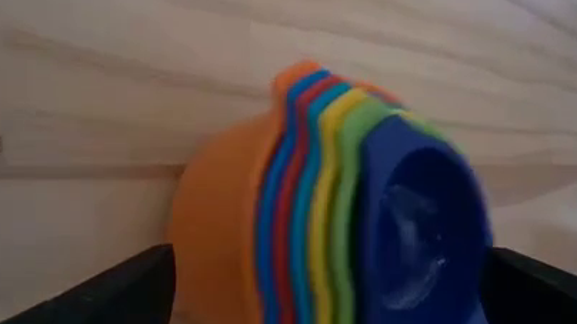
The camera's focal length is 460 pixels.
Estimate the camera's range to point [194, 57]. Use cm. 16.0 cm
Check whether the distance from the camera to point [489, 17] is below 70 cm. yes
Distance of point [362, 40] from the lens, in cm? 22.0 cm
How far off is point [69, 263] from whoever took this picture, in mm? 126 mm
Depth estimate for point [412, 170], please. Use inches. 4.6 in
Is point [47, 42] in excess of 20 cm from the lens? no
